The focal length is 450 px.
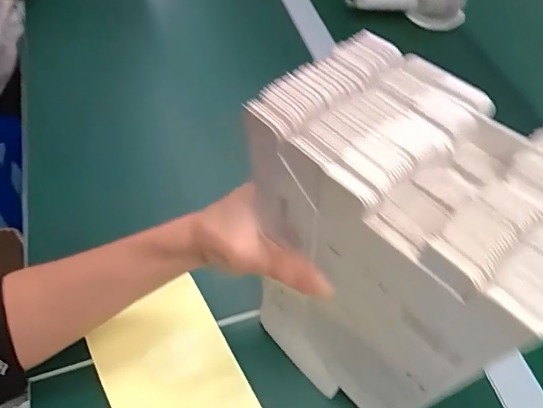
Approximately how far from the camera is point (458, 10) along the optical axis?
27.21 inches

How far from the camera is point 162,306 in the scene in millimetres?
433

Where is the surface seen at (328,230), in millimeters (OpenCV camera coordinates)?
(28, 13, 218)

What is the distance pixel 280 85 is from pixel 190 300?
29.0 centimetres

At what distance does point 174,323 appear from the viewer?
16.84 inches

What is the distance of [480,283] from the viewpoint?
154 millimetres

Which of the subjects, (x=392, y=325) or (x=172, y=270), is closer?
(x=392, y=325)

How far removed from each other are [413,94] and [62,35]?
912 mm

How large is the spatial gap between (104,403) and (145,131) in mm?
933

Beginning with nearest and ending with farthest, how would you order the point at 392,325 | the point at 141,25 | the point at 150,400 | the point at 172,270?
the point at 392,325, the point at 172,270, the point at 150,400, the point at 141,25

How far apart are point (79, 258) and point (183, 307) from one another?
0.109 metres

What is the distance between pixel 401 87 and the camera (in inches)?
7.95

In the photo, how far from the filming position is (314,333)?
0.348 meters

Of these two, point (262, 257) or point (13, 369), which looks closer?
point (262, 257)

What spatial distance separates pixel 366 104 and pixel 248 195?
13.6 cm

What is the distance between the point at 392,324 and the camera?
22.7 centimetres

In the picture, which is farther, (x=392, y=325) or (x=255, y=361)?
(x=255, y=361)

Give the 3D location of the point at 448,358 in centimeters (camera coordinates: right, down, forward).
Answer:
(7.9, 6.9, 20.1)

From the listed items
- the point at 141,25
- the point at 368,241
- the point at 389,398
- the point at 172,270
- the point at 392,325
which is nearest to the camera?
the point at 368,241

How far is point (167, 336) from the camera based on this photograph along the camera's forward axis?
423 mm

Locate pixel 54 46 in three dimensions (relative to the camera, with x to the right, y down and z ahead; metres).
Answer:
(-0.448, -0.325, 0.934)

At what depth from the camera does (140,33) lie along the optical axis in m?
0.958

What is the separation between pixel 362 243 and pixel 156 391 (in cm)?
28.8
